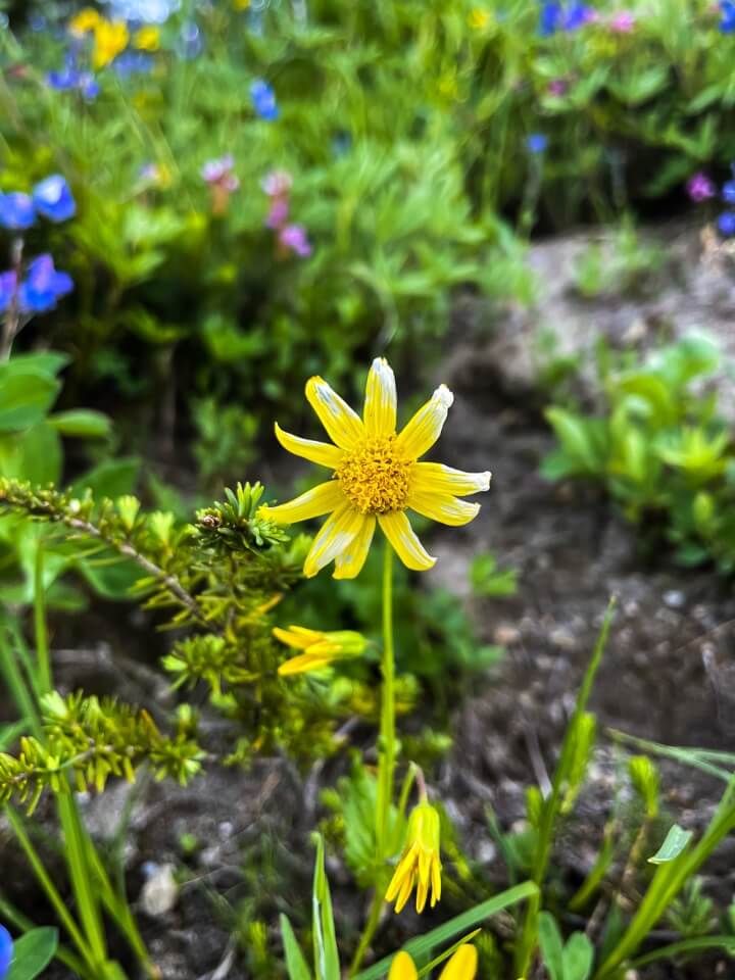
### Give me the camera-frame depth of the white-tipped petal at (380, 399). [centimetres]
19.8 centimetres.

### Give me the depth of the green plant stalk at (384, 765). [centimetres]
22.1 centimetres.

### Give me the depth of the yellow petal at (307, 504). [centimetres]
19.9 centimetres.

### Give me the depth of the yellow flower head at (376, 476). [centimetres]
19.7 centimetres.

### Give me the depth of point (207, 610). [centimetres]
23.4 centimetres.

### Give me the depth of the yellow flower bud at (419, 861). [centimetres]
20.0 centimetres.

